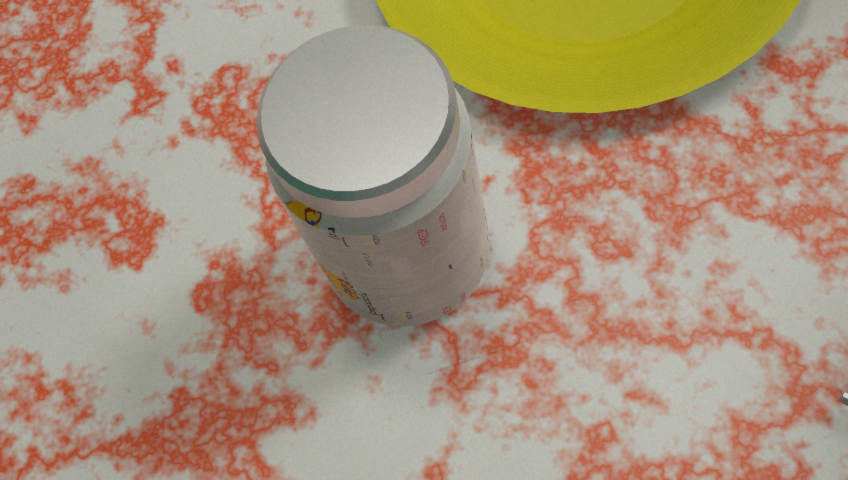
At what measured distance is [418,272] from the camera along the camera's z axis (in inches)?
12.65

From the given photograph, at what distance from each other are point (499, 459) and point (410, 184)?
0.389ft

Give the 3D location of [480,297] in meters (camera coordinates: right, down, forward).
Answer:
(0.021, 0.021, 0.371)

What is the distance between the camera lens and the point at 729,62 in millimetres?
378

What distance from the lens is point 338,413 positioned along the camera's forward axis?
0.360 metres

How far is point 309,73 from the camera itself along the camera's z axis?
29.1 cm

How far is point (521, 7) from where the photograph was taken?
16.35 inches

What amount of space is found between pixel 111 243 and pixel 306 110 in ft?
0.496

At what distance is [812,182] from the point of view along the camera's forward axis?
1.221 feet

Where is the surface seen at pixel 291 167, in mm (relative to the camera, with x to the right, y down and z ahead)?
(-37, -20, 279)

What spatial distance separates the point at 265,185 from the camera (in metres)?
0.402

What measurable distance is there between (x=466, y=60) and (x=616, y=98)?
0.061m

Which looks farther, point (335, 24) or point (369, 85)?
point (335, 24)

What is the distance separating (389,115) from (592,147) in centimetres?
13.2

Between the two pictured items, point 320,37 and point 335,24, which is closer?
point 320,37

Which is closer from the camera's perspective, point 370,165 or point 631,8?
point 370,165

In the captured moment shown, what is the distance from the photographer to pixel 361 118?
28.2 cm
